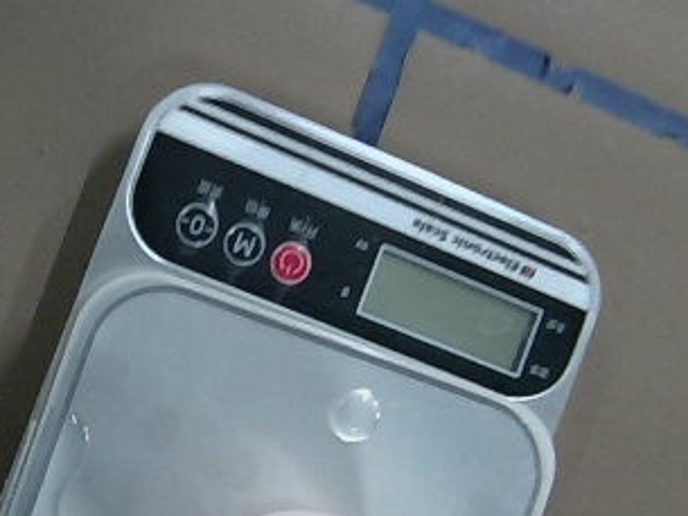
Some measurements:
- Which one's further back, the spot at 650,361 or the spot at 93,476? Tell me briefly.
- The spot at 650,361, I'd say.
